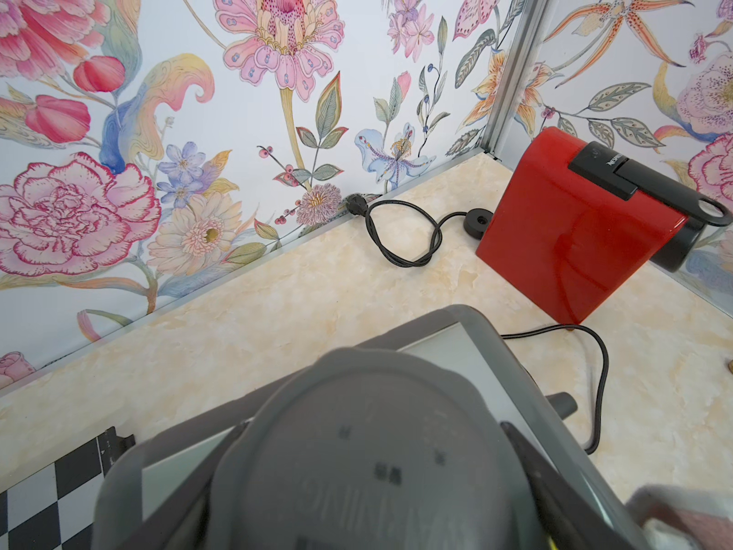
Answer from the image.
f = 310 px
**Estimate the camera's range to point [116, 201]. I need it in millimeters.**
350 millimeters

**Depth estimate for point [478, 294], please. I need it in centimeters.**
47.8 centimeters

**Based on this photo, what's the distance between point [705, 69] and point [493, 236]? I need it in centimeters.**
37.1 centimeters

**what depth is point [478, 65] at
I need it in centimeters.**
57.1 centimeters

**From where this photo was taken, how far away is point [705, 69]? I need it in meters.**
0.425 meters

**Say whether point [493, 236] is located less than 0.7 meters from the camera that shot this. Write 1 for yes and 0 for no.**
1

